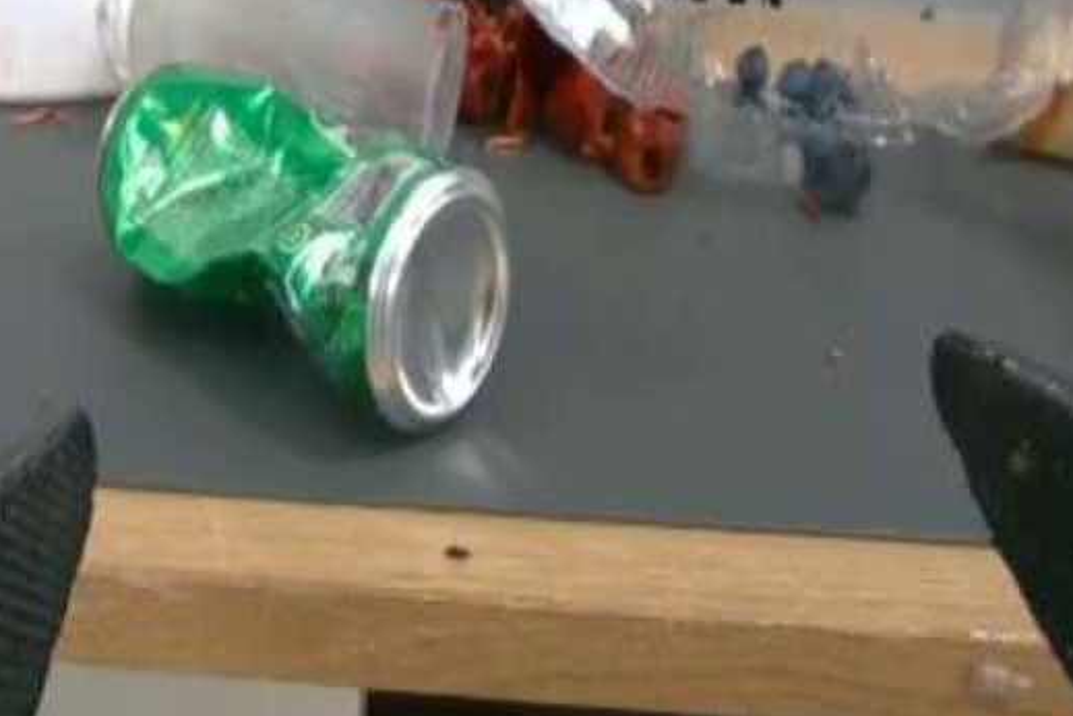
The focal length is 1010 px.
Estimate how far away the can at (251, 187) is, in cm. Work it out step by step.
Real span: about 14.2 cm
Edge pixels: (113, 104), (501, 338)
Span in pixels = sqrt((501 - 113)^2 + (338 - 104)^2) = 453 px
Distance from the camera = focal length * real span / span in pixels = 1010 * 14.2 / 453 = 31.7 cm
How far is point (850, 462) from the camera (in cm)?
27.5
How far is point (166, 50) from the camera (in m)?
0.427
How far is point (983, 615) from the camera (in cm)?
22.8
